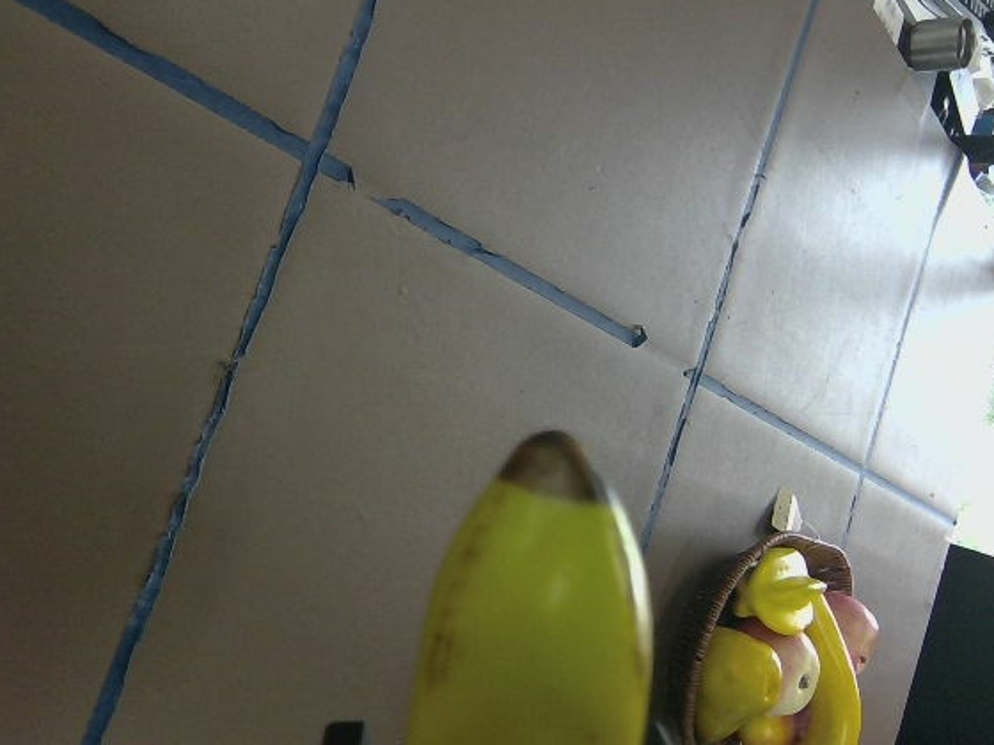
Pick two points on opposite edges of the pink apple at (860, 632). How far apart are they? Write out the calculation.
True span ≈ 6.3 cm
Edge pixels: (845, 594), (870, 657)
Span in the image = sqrt((870 - 845)^2 + (657 - 594)^2) = 68 px
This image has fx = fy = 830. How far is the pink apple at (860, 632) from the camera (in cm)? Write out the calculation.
Depth = focal length * true span / span in the image = 830 * 6.3 / 68 = 76.9 cm
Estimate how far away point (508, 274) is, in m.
0.50
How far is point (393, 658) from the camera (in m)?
0.48
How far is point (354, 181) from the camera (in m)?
0.42
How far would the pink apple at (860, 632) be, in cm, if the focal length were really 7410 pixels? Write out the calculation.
Depth = focal length * true span / span in the image = 7410 * 6.3 / 68 = 686.5 cm
